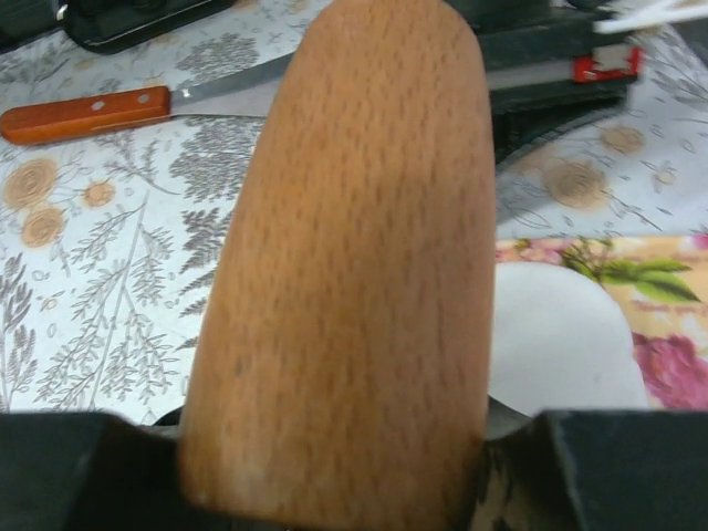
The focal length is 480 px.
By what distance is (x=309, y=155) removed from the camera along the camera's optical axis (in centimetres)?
6.1

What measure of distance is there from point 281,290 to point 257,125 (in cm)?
26.6

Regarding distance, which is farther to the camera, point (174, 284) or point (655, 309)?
point (174, 284)

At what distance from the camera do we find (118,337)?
0.248 metres

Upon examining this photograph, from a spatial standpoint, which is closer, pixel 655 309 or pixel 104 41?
pixel 655 309

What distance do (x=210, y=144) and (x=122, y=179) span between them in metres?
0.059

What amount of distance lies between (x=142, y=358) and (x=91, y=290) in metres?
0.056

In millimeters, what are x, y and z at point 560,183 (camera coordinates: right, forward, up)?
(107, 248, 43)

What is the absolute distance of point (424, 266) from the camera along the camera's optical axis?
0.057 meters

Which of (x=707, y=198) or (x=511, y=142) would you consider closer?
(x=511, y=142)

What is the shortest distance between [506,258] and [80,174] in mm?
266

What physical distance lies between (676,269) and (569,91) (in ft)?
0.376

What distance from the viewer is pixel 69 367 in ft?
0.803

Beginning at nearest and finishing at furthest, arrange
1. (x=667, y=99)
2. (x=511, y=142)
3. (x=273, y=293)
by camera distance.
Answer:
(x=273, y=293), (x=511, y=142), (x=667, y=99)

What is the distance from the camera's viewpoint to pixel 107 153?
0.309 meters

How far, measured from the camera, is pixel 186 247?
266 mm

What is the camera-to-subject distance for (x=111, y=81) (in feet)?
1.119

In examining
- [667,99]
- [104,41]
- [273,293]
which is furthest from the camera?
[104,41]

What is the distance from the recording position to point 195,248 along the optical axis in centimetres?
26.5

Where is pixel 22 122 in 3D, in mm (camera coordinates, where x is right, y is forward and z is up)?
(-216, 307, 93)

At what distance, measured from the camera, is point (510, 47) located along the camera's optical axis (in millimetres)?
148

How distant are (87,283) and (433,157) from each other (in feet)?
0.856

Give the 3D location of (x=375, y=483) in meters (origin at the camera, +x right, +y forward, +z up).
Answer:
(0.002, 0.049, -0.023)
